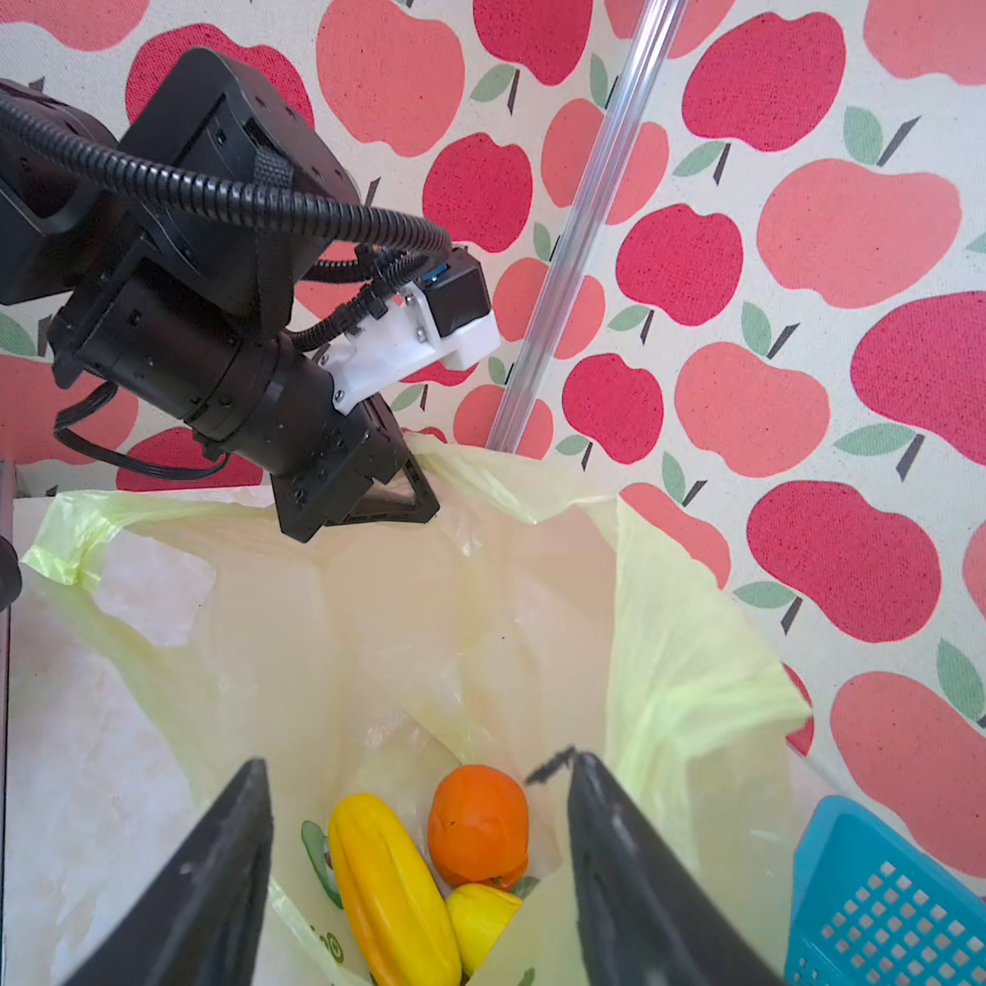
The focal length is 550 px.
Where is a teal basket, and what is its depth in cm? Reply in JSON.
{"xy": [889, 922], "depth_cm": 41.1}
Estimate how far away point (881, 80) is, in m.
0.573
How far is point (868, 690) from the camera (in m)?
0.589
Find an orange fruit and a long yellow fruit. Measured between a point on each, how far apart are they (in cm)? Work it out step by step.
Orange fruit: pixel (478, 827), depth ≈ 37.6 cm
Long yellow fruit: pixel (396, 909), depth ≈ 33.4 cm
Difference across the image ≈ 5.9 cm
Depth difference = 37.6 - 33.4 = 4.2 cm
Straight-line distance = √(difference across the image² + depth difference²) = √(5.9² + 4.2²) = 7.2 cm
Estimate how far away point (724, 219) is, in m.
0.705
